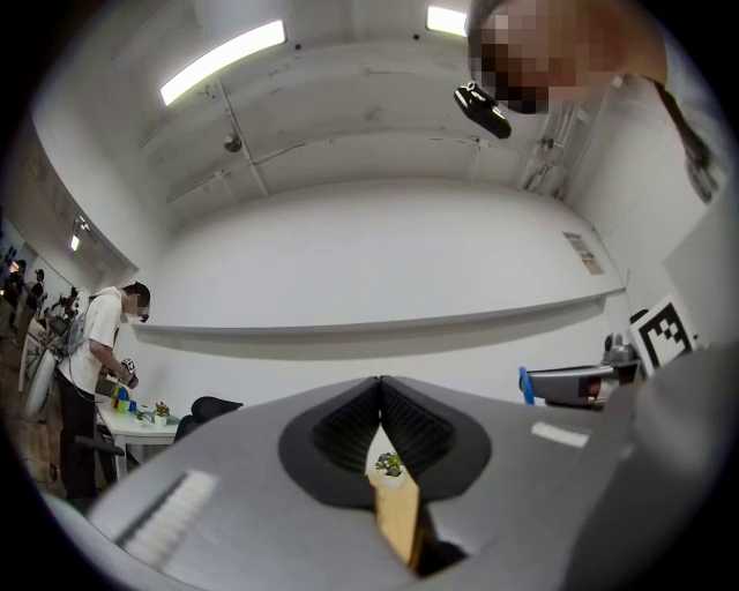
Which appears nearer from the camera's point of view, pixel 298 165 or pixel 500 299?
pixel 500 299

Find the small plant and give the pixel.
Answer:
[390,464]

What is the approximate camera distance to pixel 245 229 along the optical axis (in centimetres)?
133.5

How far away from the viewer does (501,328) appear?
2.945ft

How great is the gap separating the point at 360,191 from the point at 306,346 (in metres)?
1.41

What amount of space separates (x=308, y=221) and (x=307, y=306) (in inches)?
30.71

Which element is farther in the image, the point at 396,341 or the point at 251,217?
the point at 251,217

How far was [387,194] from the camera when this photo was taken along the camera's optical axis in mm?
1426

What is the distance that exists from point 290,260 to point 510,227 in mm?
1723

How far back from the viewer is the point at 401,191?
4.763ft

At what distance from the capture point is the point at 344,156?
54.68 inches

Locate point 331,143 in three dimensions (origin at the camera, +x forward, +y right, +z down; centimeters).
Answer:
(127.2, -36.2, -137.2)

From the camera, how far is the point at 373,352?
90.0cm

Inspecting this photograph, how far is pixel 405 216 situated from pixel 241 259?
129.5 centimetres

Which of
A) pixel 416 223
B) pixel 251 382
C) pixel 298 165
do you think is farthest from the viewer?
pixel 298 165

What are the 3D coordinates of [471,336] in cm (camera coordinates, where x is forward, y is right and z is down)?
(89.6, 56.7, 24.2)

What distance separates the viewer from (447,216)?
123.7 cm

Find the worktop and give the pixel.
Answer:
[397,521]

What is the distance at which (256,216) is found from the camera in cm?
142.7
